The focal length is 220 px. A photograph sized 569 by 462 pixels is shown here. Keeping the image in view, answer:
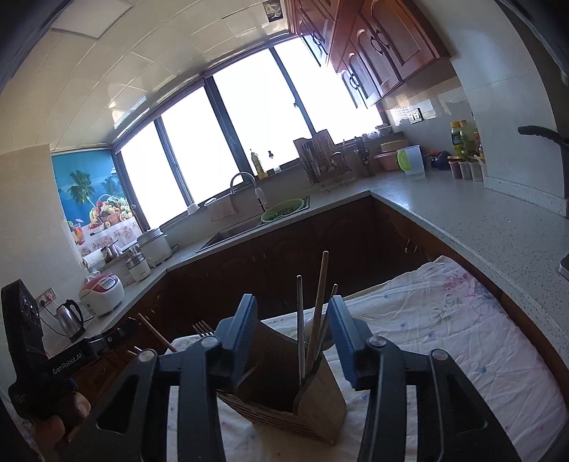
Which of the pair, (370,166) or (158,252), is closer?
(370,166)

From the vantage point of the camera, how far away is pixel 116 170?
5.873 ft

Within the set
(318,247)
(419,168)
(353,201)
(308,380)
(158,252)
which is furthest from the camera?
(158,252)

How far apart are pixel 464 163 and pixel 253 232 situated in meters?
1.126

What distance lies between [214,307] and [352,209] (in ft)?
3.756

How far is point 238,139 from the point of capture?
68.87 inches

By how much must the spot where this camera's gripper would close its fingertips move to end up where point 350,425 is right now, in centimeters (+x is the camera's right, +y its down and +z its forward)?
(8.0, 20.1, 7.7)

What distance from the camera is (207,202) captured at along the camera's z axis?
186.8cm

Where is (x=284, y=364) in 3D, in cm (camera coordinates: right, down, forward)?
(-0.5, 13.1, 21.3)

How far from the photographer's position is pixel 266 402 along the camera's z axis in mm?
194

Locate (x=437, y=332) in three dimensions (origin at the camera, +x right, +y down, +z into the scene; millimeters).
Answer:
(240, 142, 272)

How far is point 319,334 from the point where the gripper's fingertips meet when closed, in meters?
0.073

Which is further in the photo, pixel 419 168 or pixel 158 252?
pixel 158 252

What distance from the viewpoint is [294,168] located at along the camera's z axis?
5.319 feet

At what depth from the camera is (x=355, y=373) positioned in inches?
2.71

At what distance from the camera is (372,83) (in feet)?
3.020

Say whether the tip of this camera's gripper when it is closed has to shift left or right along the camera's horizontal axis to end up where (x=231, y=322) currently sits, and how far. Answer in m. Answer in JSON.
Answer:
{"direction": "left", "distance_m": 0.028}

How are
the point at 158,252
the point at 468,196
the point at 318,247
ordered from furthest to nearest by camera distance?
the point at 158,252 → the point at 318,247 → the point at 468,196

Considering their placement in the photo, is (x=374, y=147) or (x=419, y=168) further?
(x=374, y=147)

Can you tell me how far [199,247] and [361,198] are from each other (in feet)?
3.804

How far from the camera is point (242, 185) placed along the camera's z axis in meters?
1.752

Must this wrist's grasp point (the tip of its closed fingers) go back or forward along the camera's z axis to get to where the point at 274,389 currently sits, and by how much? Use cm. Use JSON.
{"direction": "forward", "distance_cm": 7.7}

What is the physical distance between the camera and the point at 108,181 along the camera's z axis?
5.474 feet

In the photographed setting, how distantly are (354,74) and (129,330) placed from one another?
161.7 centimetres

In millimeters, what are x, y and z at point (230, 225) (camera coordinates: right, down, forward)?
(-495, -158, 1804)

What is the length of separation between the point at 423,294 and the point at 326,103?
1.778 metres

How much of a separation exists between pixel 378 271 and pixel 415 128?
1034 millimetres
